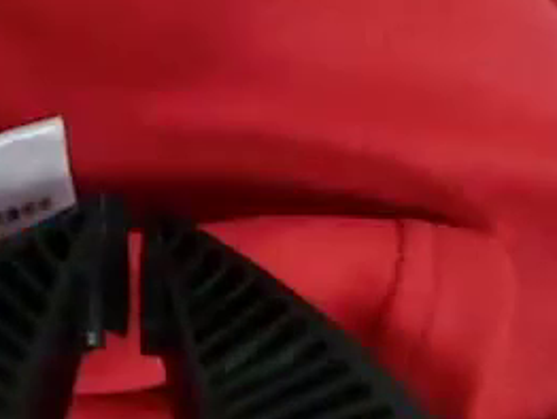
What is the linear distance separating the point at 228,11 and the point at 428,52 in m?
0.032

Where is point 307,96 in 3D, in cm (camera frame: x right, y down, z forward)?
(0.5, -1.8, 15.2)

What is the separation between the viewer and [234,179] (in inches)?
6.10

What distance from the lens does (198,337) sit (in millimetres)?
106

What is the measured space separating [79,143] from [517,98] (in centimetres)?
7.0

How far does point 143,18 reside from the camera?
14.8 centimetres

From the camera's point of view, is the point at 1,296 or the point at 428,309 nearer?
the point at 1,296

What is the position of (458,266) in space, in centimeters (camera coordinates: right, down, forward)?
(2.8, 0.9, 15.9)

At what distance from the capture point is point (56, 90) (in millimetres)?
149

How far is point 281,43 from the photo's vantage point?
15.0 centimetres

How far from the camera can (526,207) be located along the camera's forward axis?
0.159 metres

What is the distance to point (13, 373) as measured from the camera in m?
0.098

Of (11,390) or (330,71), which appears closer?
(11,390)

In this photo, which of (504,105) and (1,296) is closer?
(1,296)

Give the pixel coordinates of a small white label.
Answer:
[11, 175]

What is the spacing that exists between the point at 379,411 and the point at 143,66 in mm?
75

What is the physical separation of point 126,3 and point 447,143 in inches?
2.19

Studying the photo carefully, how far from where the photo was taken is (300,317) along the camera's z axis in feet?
0.351
